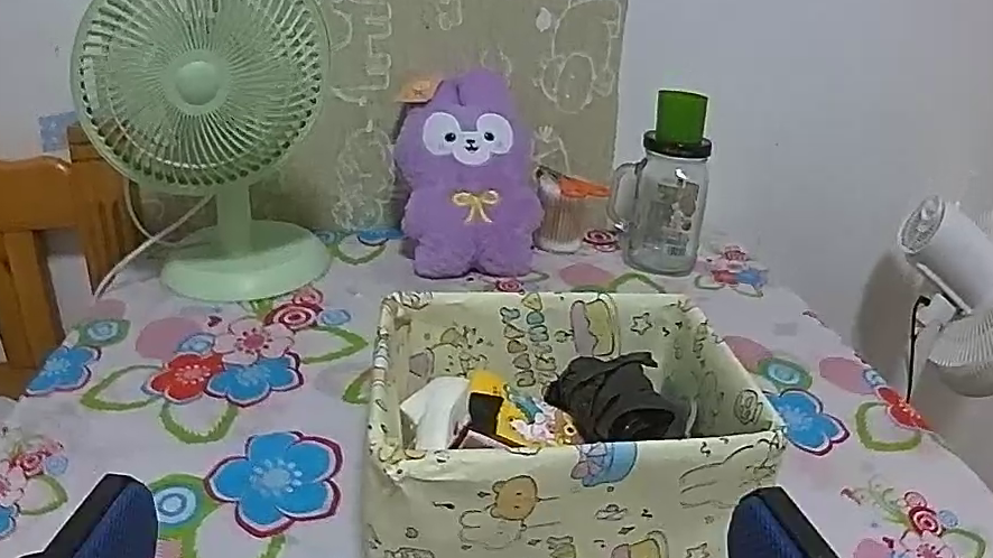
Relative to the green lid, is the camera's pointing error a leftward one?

yes

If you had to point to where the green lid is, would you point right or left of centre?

right

